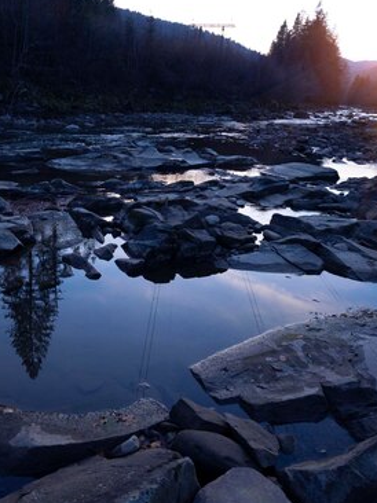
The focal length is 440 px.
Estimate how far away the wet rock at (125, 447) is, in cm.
302.3
